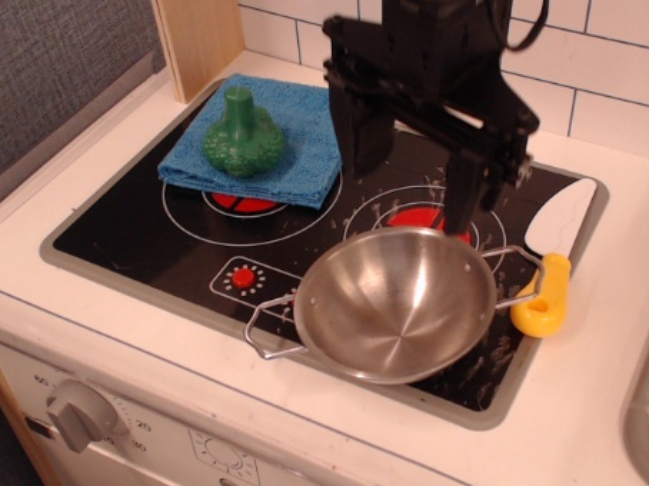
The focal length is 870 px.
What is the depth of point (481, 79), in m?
0.33
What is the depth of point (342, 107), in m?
0.36
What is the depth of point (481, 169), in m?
0.33
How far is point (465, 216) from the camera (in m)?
0.35
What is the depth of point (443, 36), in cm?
30.7
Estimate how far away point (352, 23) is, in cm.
35.4
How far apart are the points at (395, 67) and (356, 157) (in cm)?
6.1
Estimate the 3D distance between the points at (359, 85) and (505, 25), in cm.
6.4
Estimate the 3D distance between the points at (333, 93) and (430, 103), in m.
0.04
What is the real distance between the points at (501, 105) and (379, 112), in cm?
7.3
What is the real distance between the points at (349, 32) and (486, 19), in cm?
5.9
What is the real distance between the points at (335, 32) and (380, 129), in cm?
5.1
